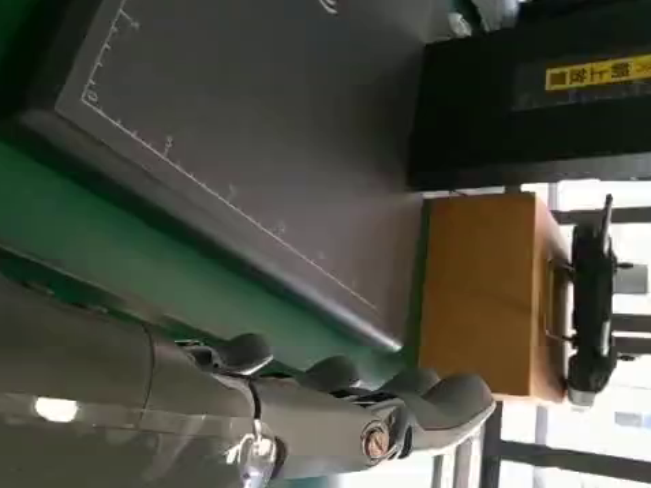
Estimate the distance from the camera to the spot at column 438, row 218. Measure in cm. Answer in a sentence.
The camera is separated from the spot at column 438, row 218 by 62.5 centimetres.
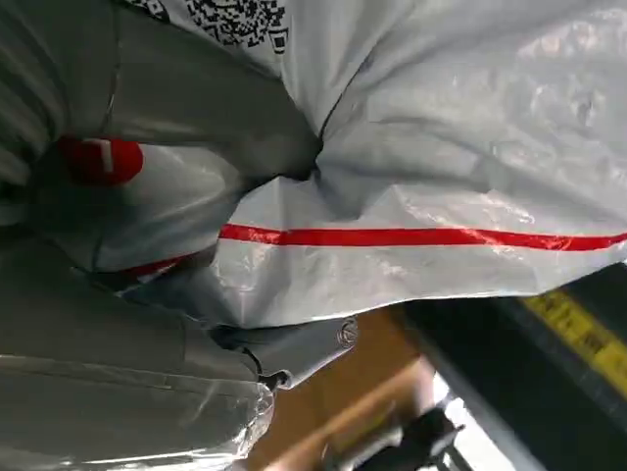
Estimate the distance from the camera to the spot at column 407, row 382. Measure in cm. Answer in a sentence.
The camera is separated from the spot at column 407, row 382 by 40.4 centimetres.
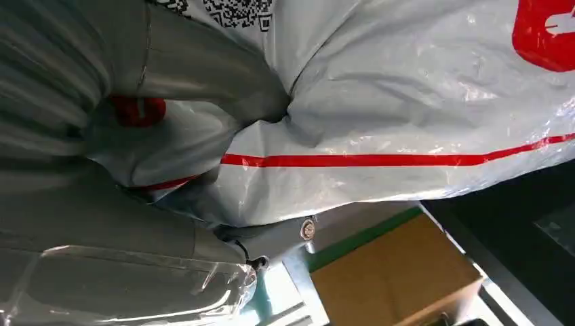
Estimate the distance from the camera to the spot at column 468, row 212. Measure in cm. Answer in a sentence.
The camera is separated from the spot at column 468, row 212 by 29.7 centimetres.
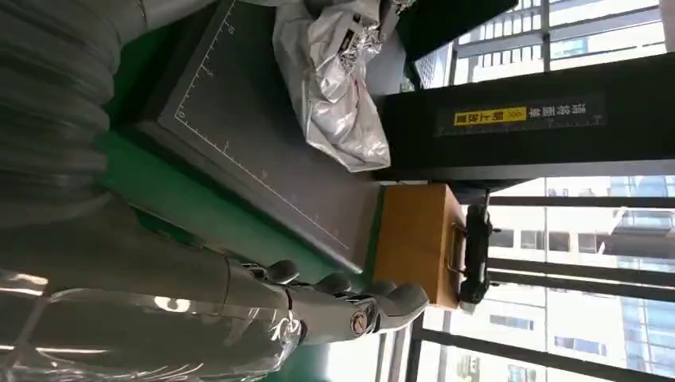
Estimate the distance from the camera to the spot at column 614, row 67. Measure in cm. Answer in a sentence.
The camera is separated from the spot at column 614, row 67 by 42.3 centimetres.
